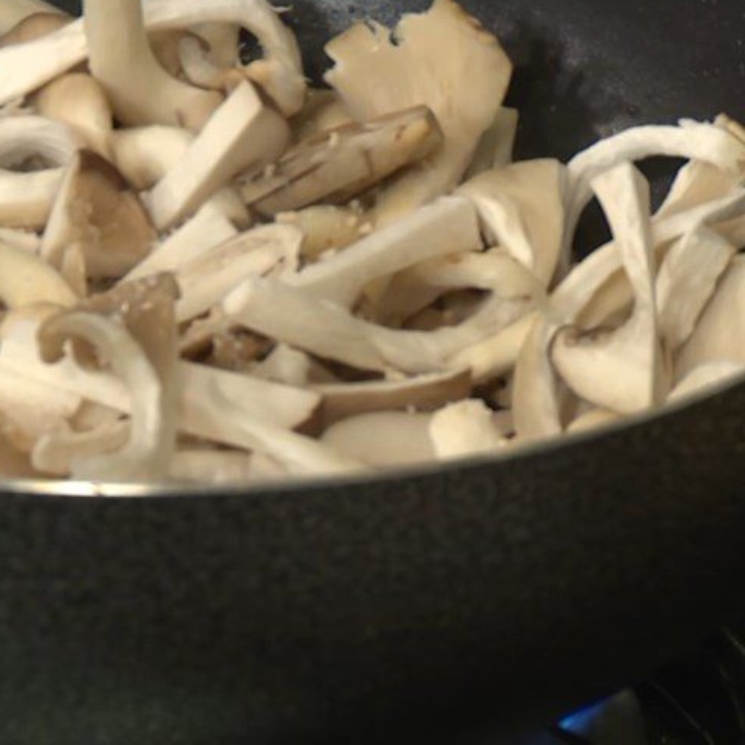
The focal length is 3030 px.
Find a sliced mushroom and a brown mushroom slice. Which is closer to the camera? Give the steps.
Sliced mushroom: at (636, 338), depth ≈ 53.4 cm
Brown mushroom slice: at (156, 14), depth ≈ 63.8 cm
Depths: 53.4 < 63.8
Closer to the camera: sliced mushroom
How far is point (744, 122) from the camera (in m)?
0.607
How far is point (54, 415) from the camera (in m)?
0.525
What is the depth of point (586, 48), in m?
0.631
